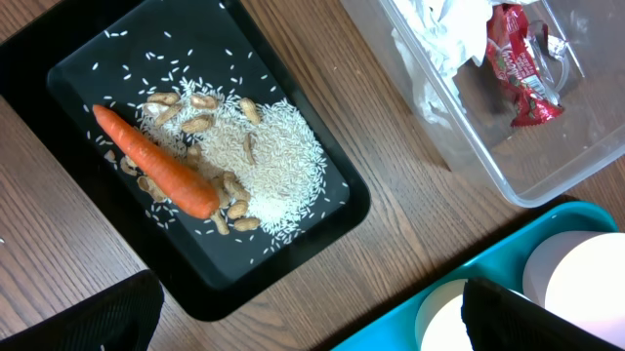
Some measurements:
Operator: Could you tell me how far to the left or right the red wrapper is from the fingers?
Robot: right by 0.160 meters
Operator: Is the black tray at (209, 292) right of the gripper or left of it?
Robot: left
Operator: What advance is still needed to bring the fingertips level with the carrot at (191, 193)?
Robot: 0.155 meters
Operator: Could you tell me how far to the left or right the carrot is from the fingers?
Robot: left by 0.099 meters
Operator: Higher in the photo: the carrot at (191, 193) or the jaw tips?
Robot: the carrot at (191, 193)
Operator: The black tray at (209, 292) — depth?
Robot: 0.302 meters
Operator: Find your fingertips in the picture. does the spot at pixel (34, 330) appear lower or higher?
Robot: lower
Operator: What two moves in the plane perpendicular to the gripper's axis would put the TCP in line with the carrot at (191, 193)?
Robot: left by 0.099 meters, down by 0.054 meters
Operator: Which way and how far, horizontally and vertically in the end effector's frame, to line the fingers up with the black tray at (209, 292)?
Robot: left by 0.099 meters, down by 0.160 meters
